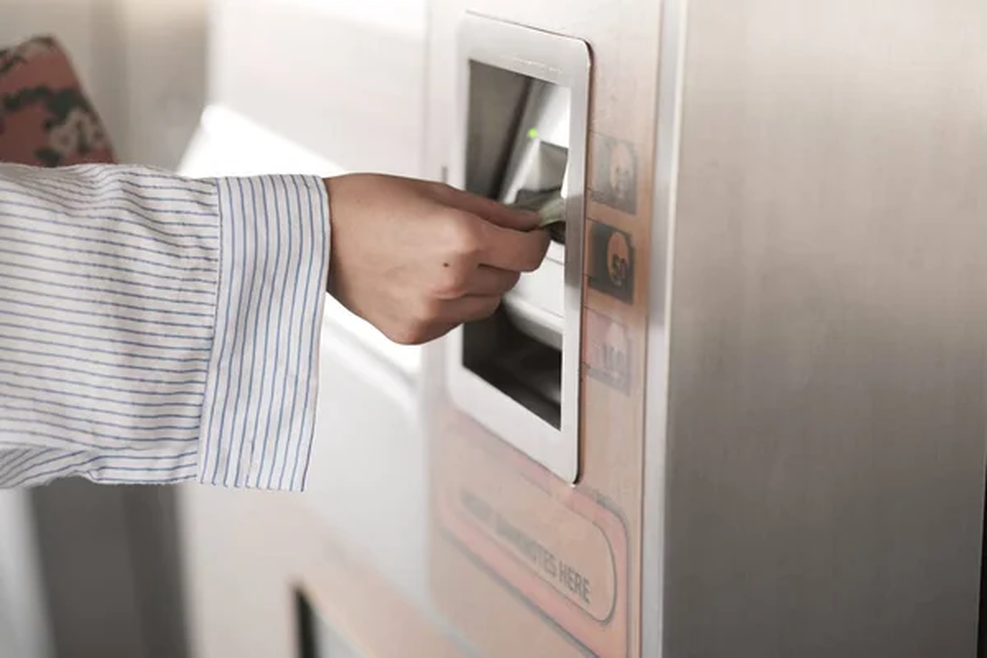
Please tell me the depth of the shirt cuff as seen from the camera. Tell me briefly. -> 0.857 m or so.
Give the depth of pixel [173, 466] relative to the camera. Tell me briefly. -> Somewhere near 0.867 m.
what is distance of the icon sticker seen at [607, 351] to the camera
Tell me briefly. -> Close to 0.812 m.
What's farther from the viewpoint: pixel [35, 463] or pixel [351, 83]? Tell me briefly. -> Pixel [351, 83] is further away.
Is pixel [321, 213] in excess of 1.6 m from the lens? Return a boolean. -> False
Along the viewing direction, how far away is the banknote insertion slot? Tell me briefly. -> Close to 0.898 m.
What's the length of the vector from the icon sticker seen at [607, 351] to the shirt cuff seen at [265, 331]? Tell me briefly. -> It comes to 0.149 m.
